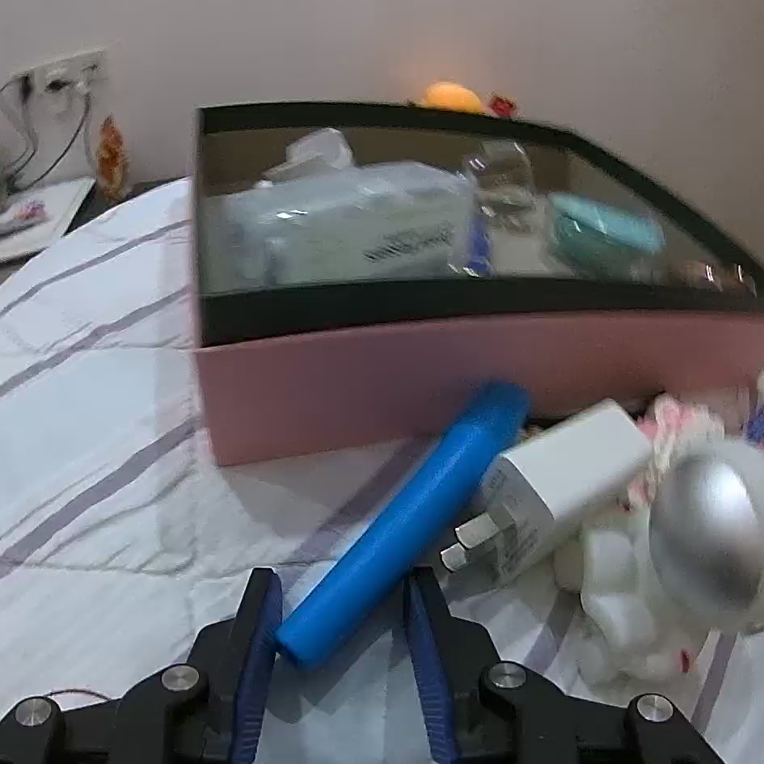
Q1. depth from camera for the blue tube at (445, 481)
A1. 12.2 centimetres.

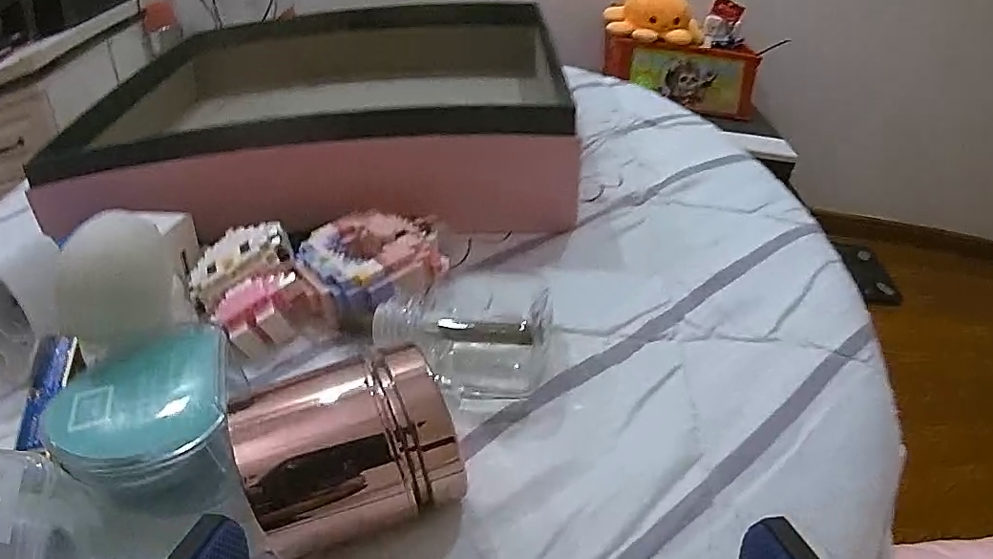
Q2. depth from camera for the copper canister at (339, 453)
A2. 13.2 centimetres.

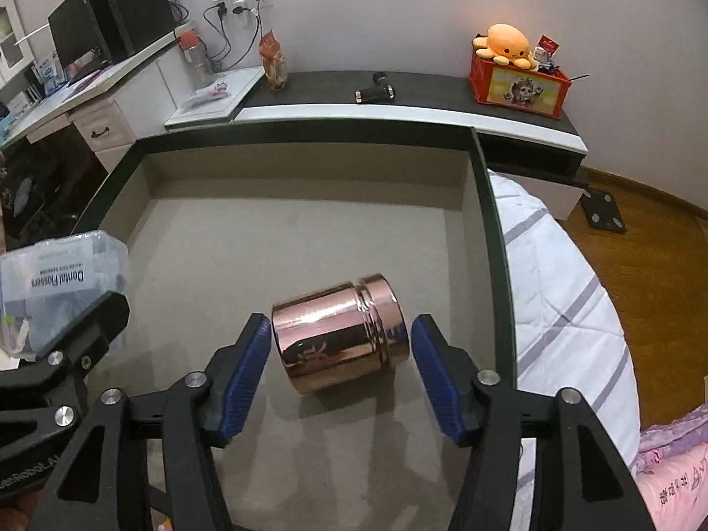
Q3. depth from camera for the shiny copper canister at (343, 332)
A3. 11.7 centimetres.

